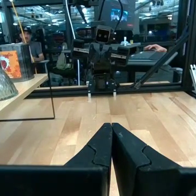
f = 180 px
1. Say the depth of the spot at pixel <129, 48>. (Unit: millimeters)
Approx. 584 mm.
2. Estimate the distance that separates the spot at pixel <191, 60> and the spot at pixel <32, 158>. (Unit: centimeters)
Approx. 68.2 cm.
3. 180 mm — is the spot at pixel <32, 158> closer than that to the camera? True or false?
False.
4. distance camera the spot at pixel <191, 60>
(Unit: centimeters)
Approx. 71.8 cm.
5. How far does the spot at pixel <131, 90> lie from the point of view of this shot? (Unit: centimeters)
Approx. 76.7 cm.
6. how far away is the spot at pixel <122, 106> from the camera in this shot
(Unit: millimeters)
Approx. 638 mm.
